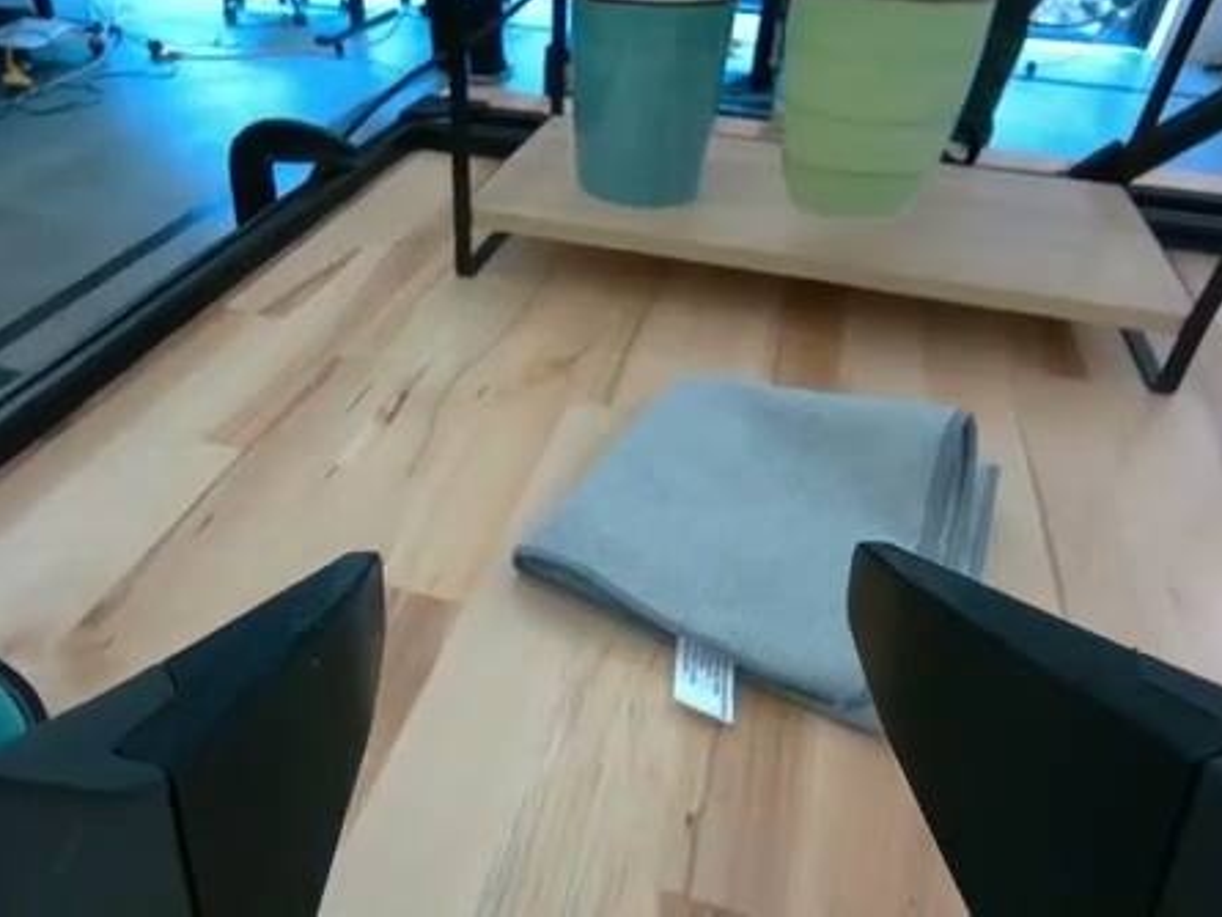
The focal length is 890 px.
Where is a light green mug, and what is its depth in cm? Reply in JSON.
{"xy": [885, 39], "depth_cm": 42.0}
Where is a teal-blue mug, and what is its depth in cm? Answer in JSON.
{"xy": [652, 15], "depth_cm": 46.5}
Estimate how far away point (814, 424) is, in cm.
39.0
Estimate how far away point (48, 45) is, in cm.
364.1
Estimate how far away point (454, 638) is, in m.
0.326
